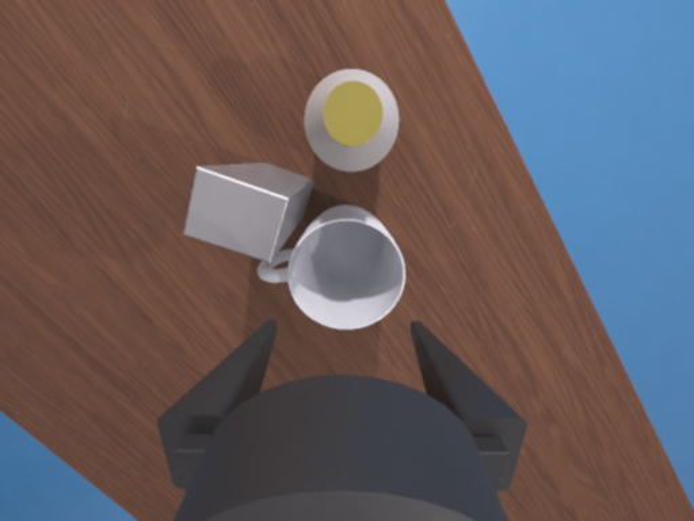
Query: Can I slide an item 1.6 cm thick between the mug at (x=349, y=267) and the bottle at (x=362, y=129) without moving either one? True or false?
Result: True
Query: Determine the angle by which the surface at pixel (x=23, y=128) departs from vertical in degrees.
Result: 90
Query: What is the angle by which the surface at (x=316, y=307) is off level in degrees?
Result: 89
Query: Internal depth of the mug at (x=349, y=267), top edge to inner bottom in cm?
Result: 8.9
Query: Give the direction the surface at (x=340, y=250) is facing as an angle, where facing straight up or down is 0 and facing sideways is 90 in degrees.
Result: 0
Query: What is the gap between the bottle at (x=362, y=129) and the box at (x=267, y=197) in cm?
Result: 2.2
